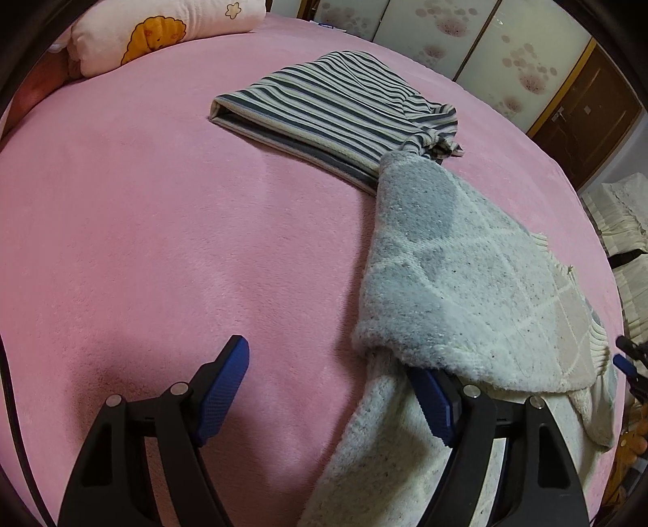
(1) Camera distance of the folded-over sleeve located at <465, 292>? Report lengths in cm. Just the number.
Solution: 12.0
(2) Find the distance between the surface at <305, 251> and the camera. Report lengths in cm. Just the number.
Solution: 15.1
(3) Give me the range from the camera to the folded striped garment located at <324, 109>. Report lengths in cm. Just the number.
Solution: 21.0
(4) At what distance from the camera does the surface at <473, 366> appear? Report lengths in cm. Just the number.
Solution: 8.5
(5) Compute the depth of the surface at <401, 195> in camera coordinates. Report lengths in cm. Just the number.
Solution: 14.1
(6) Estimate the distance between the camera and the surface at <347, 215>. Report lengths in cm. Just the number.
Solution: 17.3
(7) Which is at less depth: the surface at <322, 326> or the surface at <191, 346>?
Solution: surface at <191, 346>
